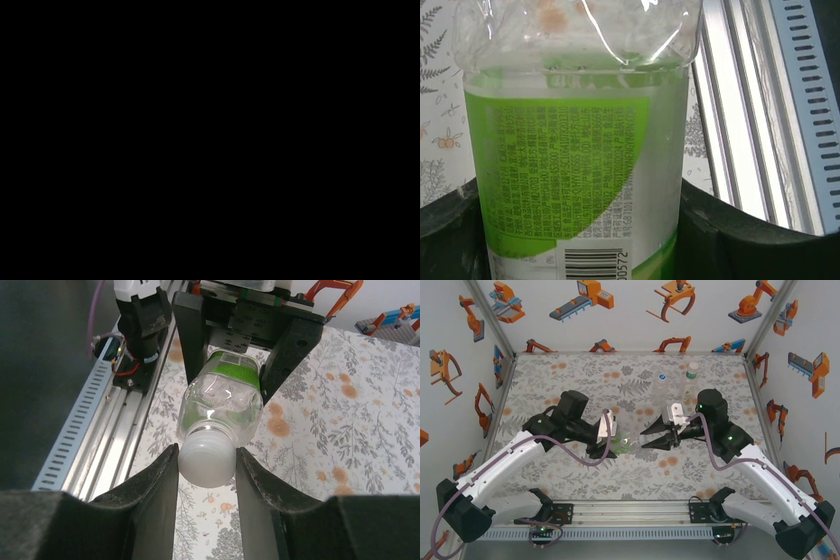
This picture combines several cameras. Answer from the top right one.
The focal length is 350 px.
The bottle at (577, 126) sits 3.2 inches from the gripper's fingertips.
